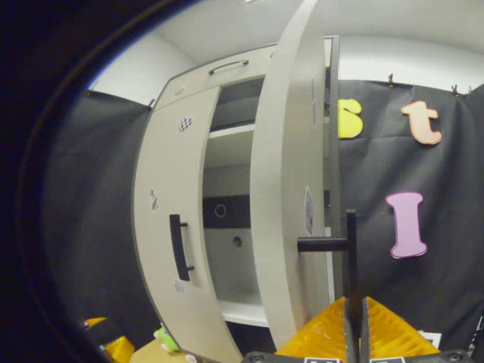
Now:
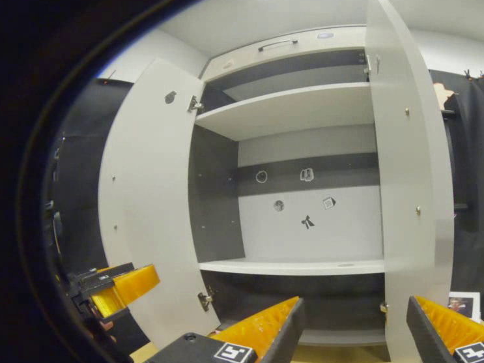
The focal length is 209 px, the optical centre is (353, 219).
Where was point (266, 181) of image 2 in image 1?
[224, 215]
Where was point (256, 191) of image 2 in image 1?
[215, 225]
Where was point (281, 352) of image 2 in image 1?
on the gripper
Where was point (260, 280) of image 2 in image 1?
hidden
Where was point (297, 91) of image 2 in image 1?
[236, 131]
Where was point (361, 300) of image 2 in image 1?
hidden
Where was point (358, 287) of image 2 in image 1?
hidden
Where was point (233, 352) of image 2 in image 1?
on the gripper
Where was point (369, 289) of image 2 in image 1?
hidden
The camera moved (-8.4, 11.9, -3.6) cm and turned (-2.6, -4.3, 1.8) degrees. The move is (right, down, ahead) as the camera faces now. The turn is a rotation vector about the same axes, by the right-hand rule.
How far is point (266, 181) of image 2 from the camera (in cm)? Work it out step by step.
In image 1: (224, 215)
Lens distortion: too large to triangulate
Depth ≈ 66.9 cm
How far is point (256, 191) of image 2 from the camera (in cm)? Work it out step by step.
In image 1: (215, 225)
Lens distortion: too large to triangulate
Depth ≈ 67.5 cm
